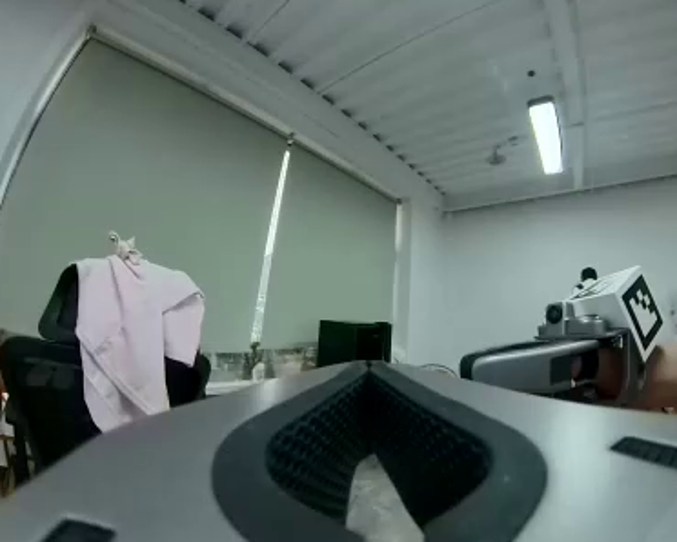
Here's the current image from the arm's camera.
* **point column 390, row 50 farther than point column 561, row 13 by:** 0.71 m.
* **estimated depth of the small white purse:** No small white purse in view.
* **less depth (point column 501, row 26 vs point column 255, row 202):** Point column 501, row 26.
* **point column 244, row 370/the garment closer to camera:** The garment.
